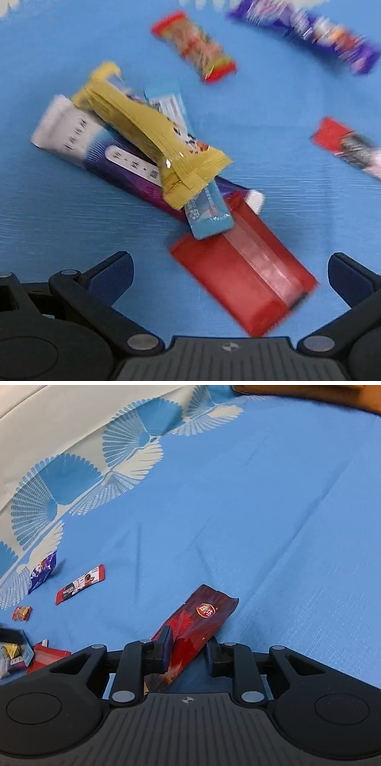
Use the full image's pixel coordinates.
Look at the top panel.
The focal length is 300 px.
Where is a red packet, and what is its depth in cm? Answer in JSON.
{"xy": [245, 269], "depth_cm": 16.8}
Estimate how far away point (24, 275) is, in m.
0.154
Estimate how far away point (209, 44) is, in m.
0.197
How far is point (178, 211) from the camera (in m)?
0.174
